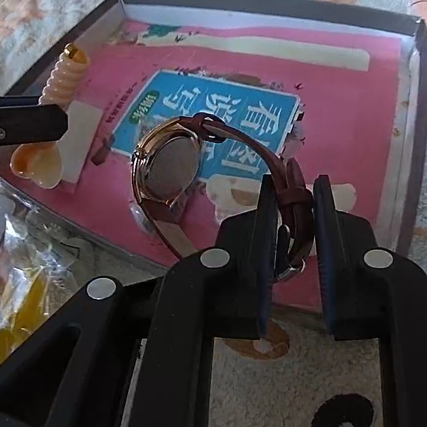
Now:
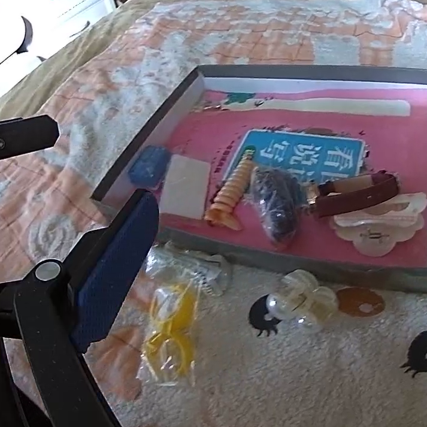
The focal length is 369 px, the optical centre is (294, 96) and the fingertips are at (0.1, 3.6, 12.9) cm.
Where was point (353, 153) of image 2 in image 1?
[281, 112]
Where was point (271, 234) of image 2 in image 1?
[144, 217]
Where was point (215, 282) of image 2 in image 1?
[70, 274]
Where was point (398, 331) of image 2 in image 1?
[303, 388]
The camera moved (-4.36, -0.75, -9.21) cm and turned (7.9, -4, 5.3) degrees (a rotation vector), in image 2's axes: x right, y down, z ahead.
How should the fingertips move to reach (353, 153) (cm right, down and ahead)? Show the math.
Match in image 1: (281, 112)
Lens distortion: small
Without the rotation = (281, 112) rotated by (-7.9, 4, -5.3) degrees = (311, 164)
Shift in x = 311 - 353 = -42 px
Pixels from centre = 311 - 294 = 17 px
Depth = (focal length * move right - pixels from centre * move ahead) / shift = (369 * (-4.36) - 17 * (-9.21)) / (-42) = (-1608.84 - (-156.57)) / (-42) = -1452.27 / (-42) = 34.6 cm
Right of the camera = (x - centre x) * depth / focal length = (353 - 294) * 34.6 / 369 = 5.5 cm
Down from the camera = (y - centre y) * depth / focal length = (153 - 96) * 34.6 / 369 = 5.3 cm
From the fingertips = (right, down, depth) - fingertips = (5.5, 5.3, 34.6) - (0.1, 3.6, 12.9) = (5.4, 1.7, 21.7) cm
Between the fingers? no
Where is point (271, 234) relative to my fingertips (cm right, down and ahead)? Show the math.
Match in image 1: (144, 217)
Lens distortion: too large to triangulate
Depth ~ 25.5 cm
Right of the camera ~ -1.7 cm
Down from the camera ~ 10.1 cm
From the fingertips = (right, down, depth) - fingertips = (-1.7, 10.1, 25.5) - (0.1, 3.6, 12.9) = (-1.8, 6.5, 12.6) cm
Between the fingers? no
